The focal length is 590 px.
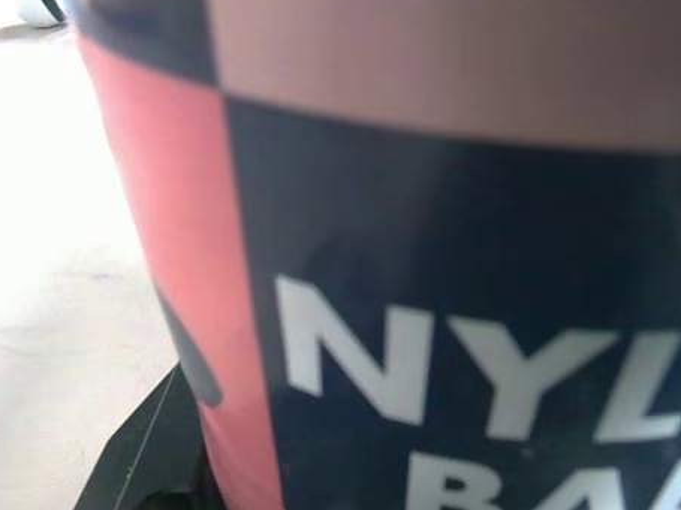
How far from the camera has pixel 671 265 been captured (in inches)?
1.46

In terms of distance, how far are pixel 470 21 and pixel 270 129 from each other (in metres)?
0.01

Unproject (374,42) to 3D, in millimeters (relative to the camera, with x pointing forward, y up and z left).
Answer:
(35, 13, -2)

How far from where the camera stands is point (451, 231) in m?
0.04

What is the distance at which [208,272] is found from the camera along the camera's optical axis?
0.05 metres

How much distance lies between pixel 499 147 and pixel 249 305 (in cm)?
2.4

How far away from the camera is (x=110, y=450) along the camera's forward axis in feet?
0.20

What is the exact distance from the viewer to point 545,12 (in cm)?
3.2

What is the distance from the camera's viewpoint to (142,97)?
4.4 centimetres

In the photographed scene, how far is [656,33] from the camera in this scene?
32 mm

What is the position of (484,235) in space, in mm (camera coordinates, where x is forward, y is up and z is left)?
(38, 1, -9)

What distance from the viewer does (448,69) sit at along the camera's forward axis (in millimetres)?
35

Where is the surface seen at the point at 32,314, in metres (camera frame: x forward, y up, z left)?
(0.150, -0.015, 0.077)

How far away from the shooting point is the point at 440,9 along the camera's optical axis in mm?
34

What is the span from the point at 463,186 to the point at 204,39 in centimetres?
1.9

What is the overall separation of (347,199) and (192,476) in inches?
1.39
